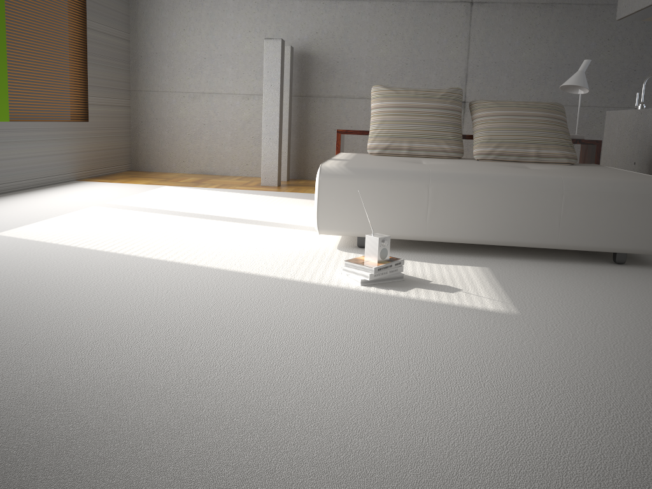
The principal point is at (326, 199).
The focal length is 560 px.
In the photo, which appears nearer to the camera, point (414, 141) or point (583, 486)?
point (583, 486)

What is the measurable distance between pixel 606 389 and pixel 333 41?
241 inches

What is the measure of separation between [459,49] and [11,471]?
676 centimetres

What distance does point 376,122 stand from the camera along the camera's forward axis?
4734 millimetres

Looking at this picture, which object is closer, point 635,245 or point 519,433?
point 519,433

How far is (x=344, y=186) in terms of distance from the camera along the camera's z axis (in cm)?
343

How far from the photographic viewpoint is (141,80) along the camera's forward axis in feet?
24.9

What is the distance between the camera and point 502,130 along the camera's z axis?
451 centimetres

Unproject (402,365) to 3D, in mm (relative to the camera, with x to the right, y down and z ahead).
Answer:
(251, 549, 1856)

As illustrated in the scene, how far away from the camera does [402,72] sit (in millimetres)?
7177

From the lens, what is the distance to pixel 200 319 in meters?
2.20

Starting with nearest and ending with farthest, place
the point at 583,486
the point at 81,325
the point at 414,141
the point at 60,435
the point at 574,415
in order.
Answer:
the point at 583,486 < the point at 60,435 < the point at 574,415 < the point at 81,325 < the point at 414,141

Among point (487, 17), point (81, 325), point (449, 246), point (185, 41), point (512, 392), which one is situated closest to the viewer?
point (512, 392)

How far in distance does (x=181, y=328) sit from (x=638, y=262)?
9.24 ft

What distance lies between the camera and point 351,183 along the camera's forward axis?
343cm

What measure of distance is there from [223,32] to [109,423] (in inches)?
259

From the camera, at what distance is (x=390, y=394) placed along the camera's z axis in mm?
1658

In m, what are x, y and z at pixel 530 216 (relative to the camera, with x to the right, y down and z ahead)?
(1.21, 0.10, 3.33)

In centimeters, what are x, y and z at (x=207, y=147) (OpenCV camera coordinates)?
(-160, -70, 760)

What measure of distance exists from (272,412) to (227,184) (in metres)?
5.20

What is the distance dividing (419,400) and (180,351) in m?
0.81

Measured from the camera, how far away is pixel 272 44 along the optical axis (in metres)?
6.38

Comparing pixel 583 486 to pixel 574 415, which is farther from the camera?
pixel 574 415
